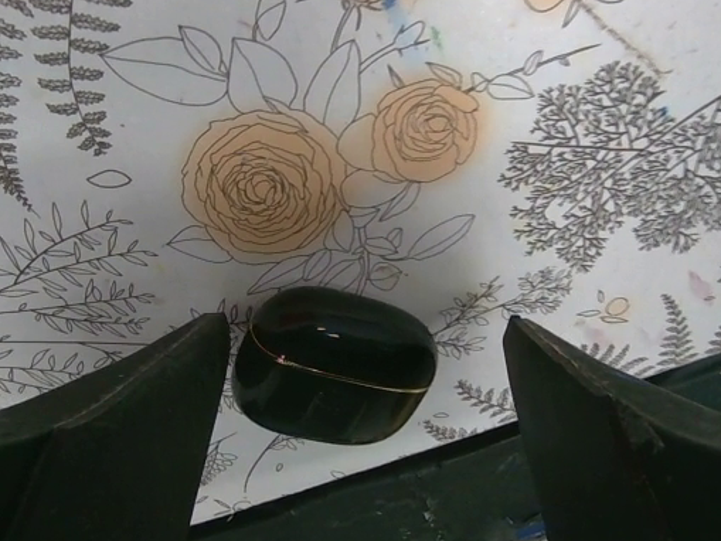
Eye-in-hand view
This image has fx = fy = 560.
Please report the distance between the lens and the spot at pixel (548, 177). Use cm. Close to 14.7 centimetres.
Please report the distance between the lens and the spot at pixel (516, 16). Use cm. Close to 12.3 centimetres.
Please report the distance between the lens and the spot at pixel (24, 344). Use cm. Close to 15.0 centimetres.
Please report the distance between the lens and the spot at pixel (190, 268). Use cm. Close to 14.5 centimetres.
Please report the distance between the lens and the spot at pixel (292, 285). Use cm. Close to 15.3 centimetres.
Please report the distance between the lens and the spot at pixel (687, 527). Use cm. Close to 6.4 centimetres.
